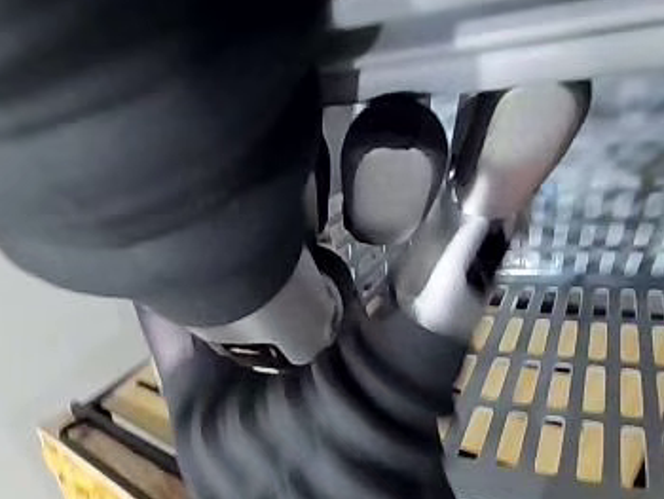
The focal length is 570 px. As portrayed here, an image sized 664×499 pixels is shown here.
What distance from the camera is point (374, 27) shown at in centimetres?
6.4

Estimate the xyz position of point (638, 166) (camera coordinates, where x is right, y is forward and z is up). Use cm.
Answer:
(18.8, 37.2, 5.1)

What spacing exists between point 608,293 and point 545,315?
41mm

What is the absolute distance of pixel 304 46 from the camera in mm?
62

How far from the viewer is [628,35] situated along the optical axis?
0.064m

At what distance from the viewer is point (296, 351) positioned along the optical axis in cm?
10.5

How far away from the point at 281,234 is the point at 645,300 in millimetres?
342

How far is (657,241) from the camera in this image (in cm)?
38.3

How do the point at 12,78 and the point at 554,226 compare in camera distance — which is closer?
the point at 12,78

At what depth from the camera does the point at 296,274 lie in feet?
0.298

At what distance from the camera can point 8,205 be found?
0.197 feet

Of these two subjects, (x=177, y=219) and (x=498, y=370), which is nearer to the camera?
(x=177, y=219)

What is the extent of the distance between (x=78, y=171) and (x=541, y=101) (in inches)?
2.71

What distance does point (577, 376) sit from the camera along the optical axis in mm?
318

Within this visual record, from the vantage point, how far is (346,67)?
0.228ft

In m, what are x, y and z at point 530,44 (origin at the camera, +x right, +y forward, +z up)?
(0.022, 0.065, 0.022)

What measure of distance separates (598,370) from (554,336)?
0.112 ft

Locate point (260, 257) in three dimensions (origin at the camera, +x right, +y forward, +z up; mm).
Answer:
(-10, 77, -1)

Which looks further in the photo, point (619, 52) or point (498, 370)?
point (498, 370)

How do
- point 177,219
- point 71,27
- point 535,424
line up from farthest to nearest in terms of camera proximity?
1. point 535,424
2. point 177,219
3. point 71,27

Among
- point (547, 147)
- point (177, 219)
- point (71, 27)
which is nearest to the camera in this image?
point (71, 27)

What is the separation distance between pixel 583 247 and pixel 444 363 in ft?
1.014
